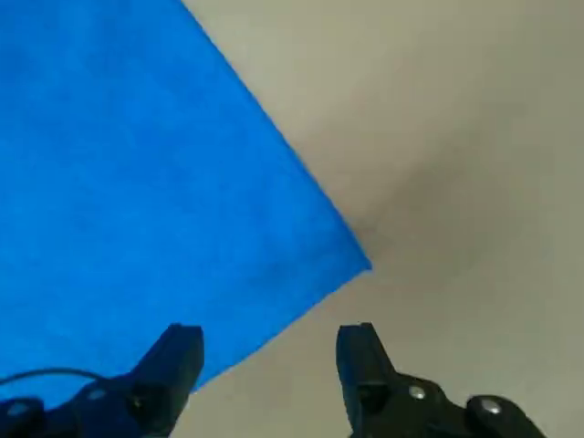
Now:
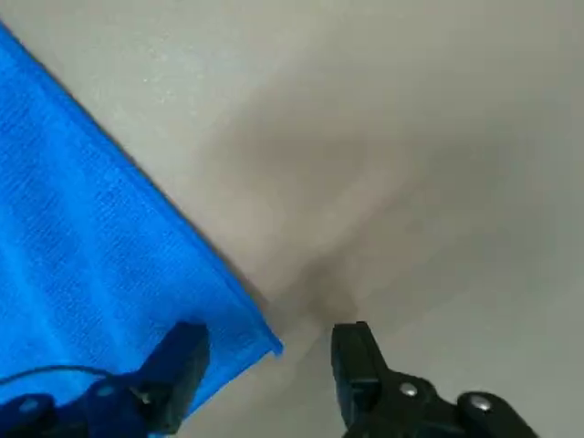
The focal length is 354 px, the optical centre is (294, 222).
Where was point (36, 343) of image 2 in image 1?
[217, 263]
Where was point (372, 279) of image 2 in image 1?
[428, 232]
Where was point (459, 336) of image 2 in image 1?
[478, 271]
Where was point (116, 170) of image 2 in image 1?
[287, 157]
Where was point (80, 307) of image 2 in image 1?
[249, 240]
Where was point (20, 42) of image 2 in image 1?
[245, 83]
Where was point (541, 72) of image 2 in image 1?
[534, 114]
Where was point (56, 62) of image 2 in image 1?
[262, 95]
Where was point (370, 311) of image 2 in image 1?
[425, 252]
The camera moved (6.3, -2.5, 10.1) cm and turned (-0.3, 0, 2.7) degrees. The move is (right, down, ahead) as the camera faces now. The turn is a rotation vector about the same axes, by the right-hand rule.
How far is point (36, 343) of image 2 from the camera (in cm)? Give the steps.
In image 1: (217, 263)
Lens distortion: small
With the camera's turn undone = (217, 263) rotated by (0.3, 0, -2.7) degrees = (219, 265)
Parallax in x = 219 - 36 = 183 px
Pixels from centre = 219 - 294 = -75 px
Depth = (focal length * move right - pixels from centre * move ahead) / parallax = (354 * 6.3 - (-75) * 10.1) / 183 = (2230.2 - (-757.5)) / 183 = 2987.7 / 183 = 16.3 cm
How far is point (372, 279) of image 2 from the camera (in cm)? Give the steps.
In image 1: (428, 232)
Lens distortion: small
With the camera's turn undone = (428, 232) rotated by (0.3, 0, -2.7) degrees = (428, 224)
Parallax in x = 428 - 372 = 56 px
Pixels from centre = 428 - 294 = 134 px
Depth = (focal length * move right - pixels from centre * move ahead) / parallax = (354 * 6.3 - 134 * 10.1) / 56 = (2230.2 - 1353.4) / 56 = 876.8 / 56 = 15.7 cm
